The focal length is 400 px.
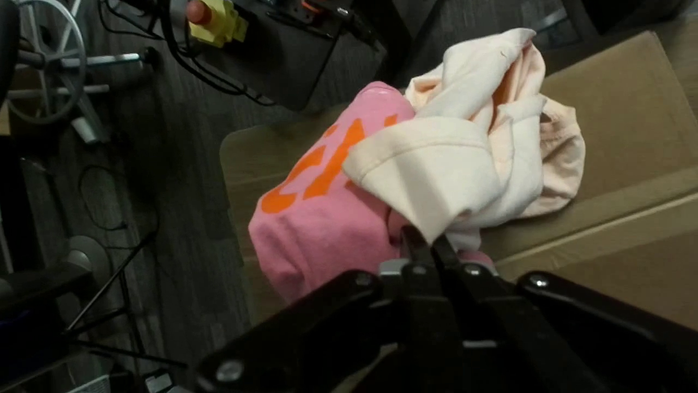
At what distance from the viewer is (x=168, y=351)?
189.9cm

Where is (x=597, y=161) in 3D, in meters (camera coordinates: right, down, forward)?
(0.274, -0.041, 0.446)

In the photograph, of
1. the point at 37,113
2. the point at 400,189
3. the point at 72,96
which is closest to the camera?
the point at 400,189

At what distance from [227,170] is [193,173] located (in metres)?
0.94

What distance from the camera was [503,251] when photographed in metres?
0.48

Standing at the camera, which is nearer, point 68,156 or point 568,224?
point 568,224

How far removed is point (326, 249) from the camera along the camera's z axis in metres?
0.17

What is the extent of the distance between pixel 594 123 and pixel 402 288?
0.43 m

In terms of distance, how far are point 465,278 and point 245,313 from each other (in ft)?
5.77

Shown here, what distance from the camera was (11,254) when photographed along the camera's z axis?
196.8cm

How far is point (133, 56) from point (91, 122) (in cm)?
35.3

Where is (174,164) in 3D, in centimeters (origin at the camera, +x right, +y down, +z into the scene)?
(-77.5, -14.8, 175.9)

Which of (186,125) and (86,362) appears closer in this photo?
(186,125)

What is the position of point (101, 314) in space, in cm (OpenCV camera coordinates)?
(-124.9, 58.0, 200.3)

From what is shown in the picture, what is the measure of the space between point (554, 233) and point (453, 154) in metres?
0.38

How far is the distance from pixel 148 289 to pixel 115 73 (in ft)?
3.27

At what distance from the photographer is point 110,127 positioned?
1839 mm

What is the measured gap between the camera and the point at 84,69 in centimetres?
165.7

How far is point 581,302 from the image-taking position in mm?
109

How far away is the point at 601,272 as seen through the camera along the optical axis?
1.505ft

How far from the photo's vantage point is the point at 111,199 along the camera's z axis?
188.9 cm

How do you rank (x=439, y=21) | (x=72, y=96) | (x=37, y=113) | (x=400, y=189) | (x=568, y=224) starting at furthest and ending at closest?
1. (x=37, y=113)
2. (x=72, y=96)
3. (x=439, y=21)
4. (x=568, y=224)
5. (x=400, y=189)
